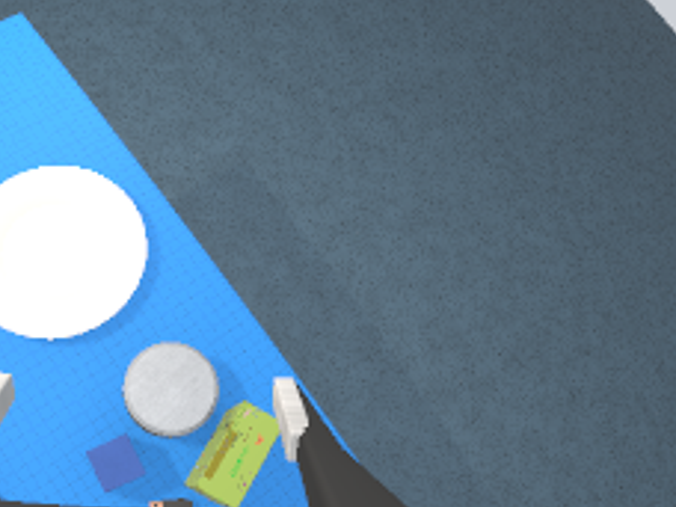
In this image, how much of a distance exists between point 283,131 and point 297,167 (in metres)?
0.12

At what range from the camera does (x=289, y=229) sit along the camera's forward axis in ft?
4.24

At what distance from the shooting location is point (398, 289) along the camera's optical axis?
134.6 centimetres

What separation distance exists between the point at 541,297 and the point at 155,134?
118.7 cm

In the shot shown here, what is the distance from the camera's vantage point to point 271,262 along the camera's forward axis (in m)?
1.24

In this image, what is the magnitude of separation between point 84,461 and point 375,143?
1265mm

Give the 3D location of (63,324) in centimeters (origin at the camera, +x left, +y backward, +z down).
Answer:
(24.8, -43.3, 6.4)

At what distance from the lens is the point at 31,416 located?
1.311ft

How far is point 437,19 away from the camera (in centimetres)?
193.5

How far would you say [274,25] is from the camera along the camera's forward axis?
158.9cm

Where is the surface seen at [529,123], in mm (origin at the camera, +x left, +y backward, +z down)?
(-728, -1868, -478)

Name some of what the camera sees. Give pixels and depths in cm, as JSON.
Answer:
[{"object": "plate", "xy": [54, 253], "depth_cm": 46.4}, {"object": "block", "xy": [117, 464], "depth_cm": 38.2}, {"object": "box", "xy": [232, 455], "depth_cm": 38.3}, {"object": "can", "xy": [170, 389], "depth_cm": 42.8}]

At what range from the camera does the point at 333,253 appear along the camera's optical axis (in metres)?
1.31

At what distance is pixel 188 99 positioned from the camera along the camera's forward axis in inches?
53.02
